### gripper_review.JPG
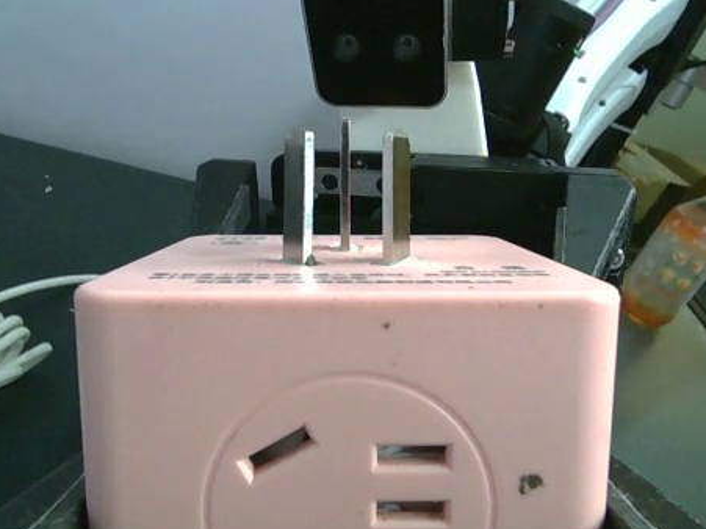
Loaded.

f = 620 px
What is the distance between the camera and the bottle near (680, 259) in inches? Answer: 29.1 inches
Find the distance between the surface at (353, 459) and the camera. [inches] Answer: 2.6 inches
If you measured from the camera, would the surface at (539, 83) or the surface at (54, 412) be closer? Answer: the surface at (539, 83)
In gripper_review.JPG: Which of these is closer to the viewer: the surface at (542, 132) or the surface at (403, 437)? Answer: the surface at (403, 437)
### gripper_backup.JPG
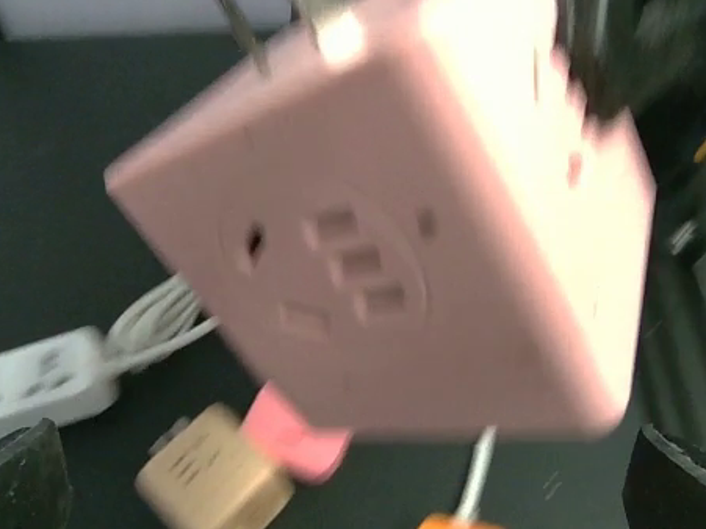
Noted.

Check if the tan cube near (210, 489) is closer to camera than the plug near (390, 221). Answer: no
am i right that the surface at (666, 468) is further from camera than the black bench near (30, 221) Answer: no
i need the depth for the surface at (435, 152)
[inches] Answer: 2.5 inches
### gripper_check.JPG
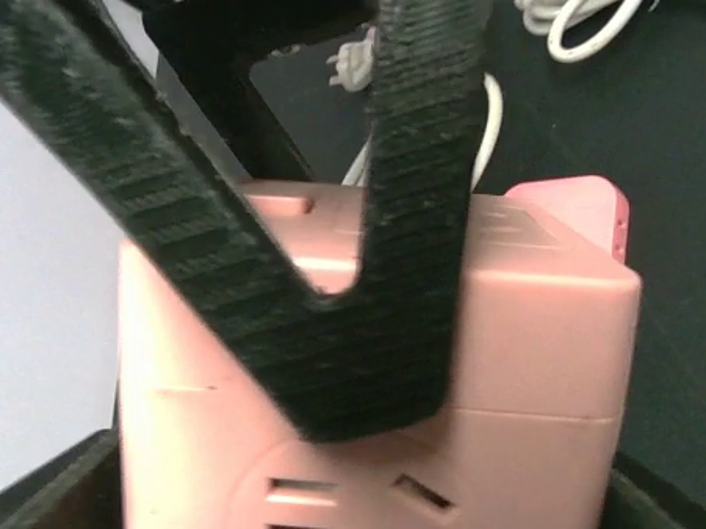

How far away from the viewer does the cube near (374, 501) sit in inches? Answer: 2.9 inches
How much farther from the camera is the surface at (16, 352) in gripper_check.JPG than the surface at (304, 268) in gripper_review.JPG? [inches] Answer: 20.0 inches
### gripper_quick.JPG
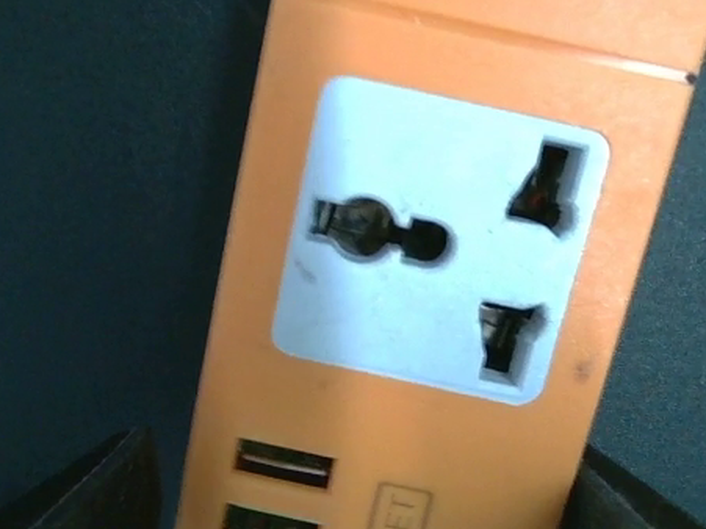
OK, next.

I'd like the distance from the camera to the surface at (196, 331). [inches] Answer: 4.2 inches
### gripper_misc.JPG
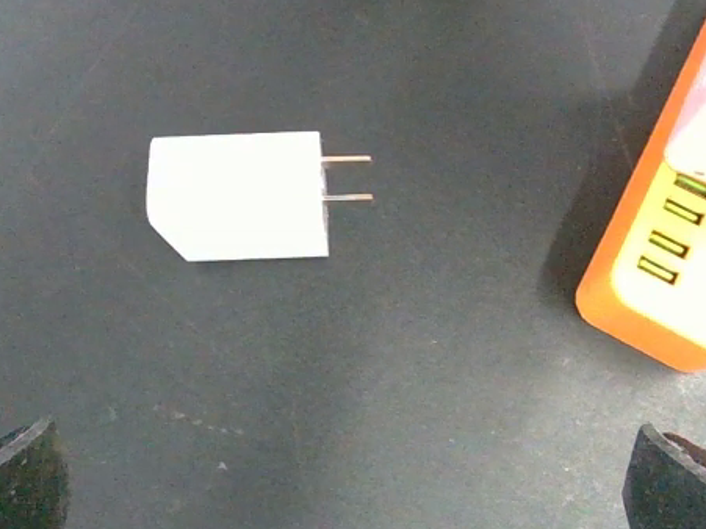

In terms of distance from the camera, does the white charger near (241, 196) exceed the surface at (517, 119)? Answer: no
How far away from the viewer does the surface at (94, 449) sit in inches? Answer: 8.1 inches
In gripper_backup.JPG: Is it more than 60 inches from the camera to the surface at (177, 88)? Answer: no
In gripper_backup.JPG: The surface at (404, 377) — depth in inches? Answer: 3.5 inches
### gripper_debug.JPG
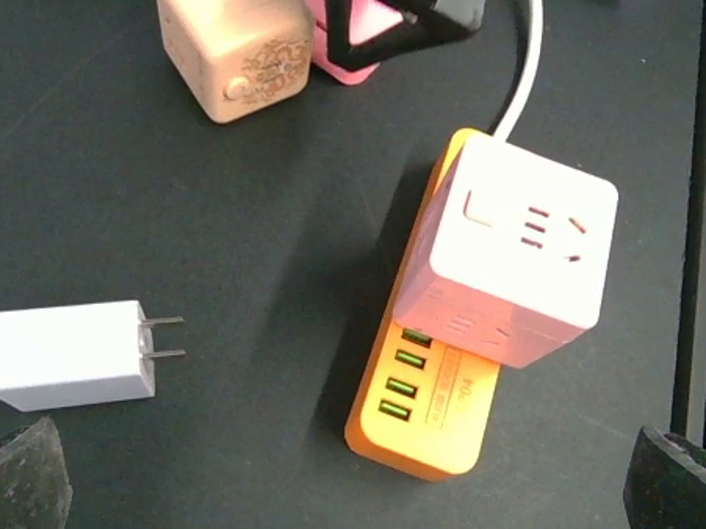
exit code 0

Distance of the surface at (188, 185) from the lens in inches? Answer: 11.7 inches
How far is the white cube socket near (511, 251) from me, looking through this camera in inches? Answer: 8.1 inches
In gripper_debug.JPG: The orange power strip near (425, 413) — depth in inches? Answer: 9.5 inches
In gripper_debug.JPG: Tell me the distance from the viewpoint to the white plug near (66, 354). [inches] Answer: 8.3 inches
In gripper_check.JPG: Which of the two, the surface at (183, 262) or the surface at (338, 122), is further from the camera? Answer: the surface at (338, 122)
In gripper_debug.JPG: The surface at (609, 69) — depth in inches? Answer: 14.8 inches
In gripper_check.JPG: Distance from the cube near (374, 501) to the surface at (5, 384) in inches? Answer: 23.8 inches
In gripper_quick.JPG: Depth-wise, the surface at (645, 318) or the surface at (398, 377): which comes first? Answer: the surface at (398, 377)
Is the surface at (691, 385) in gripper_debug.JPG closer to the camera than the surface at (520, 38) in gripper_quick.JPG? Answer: no
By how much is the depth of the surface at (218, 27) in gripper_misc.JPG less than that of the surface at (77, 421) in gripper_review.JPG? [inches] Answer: 7.0 inches
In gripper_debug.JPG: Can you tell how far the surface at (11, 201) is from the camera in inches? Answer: 10.9 inches
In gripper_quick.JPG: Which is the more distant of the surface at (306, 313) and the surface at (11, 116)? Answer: the surface at (11, 116)
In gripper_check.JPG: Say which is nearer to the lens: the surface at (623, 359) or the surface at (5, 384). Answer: the surface at (623, 359)
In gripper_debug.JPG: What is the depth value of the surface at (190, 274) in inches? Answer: 11.0 inches
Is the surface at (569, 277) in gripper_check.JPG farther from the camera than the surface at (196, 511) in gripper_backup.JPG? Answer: no
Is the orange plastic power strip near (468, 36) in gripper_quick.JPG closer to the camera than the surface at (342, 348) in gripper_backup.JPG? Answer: yes
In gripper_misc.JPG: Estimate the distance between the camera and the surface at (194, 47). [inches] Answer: 9.7 inches
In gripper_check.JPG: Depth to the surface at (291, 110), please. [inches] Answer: 20.9 inches
